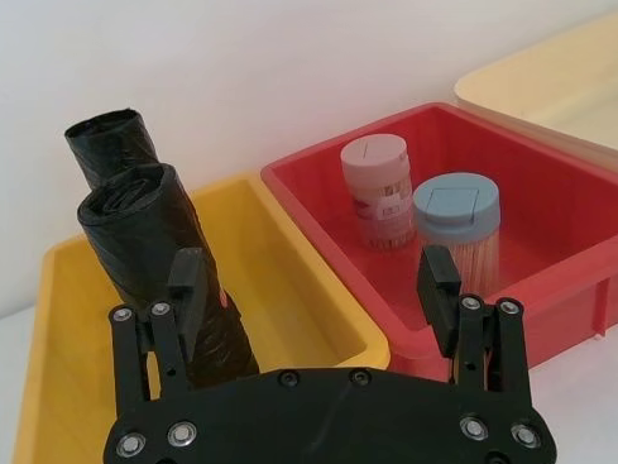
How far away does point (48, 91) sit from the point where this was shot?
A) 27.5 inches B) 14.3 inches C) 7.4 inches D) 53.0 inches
B

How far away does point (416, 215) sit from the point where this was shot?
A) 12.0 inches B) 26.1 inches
A

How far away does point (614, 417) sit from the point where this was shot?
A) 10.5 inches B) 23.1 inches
A

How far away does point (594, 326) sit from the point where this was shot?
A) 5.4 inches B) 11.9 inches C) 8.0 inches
B

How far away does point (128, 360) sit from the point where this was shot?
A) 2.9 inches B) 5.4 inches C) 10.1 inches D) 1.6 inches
B

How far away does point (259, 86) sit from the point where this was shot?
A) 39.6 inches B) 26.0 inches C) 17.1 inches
C

